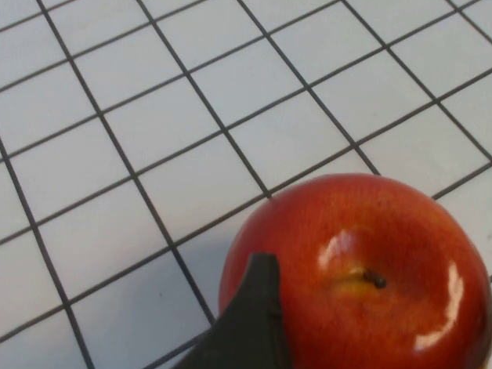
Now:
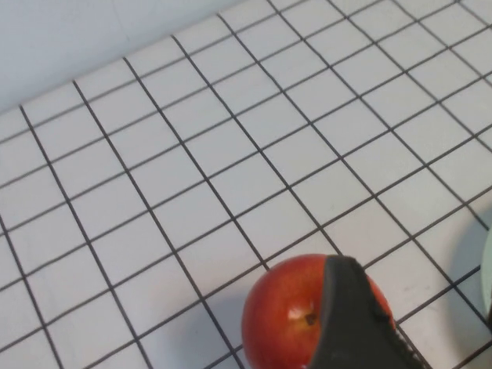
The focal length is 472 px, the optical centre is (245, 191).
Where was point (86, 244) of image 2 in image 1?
[3, 160]
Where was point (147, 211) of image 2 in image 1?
[96, 115]
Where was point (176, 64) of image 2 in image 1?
out of view
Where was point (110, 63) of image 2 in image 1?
out of view
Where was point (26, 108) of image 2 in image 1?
out of view
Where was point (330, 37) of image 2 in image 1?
out of view
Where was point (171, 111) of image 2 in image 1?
out of view
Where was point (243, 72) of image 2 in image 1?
out of view
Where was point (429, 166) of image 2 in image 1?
out of view
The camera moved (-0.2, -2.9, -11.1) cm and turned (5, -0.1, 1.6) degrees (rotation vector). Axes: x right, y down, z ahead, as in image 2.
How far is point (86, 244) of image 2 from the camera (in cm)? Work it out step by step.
Match in image 1: (3, 160)
Lens distortion: small
Without the rotation = (3, 160) rotated by (-5, 0.1, -1.6) degrees = (4, 208)
Disparity in x = 4 − 86 = -82 px
Pixels from centre = 4 − 245 = -241 px
Depth = (focal length × move right − pixels from centre × move ahead) ÷ disparity = (472 × (-0.2) − (-241) × (-11.1)) ÷ (-82) = (-94.4 − 2675.1) ÷ (-82) = -2769.5 ÷ (-82) = 33.8 cm
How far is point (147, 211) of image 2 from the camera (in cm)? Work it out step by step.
Match in image 1: (96, 115)
Lens distortion: small
Without the rotation = (96, 115) rotated by (-5, 0.1, -1.6) degrees = (97, 161)
Disparity in x = 97 − 147 = -50 px
Pixels from centre = 97 − 245 = -148 px
Depth = (focal length × move right − pixels from centre × move ahead) ÷ disparity = (472 × (-0.2) − (-148) × (-11.1)) ÷ (-50) = (-94.4 − 1642.8) ÷ (-50) = -1737.2 ÷ (-50) = 34.7 cm
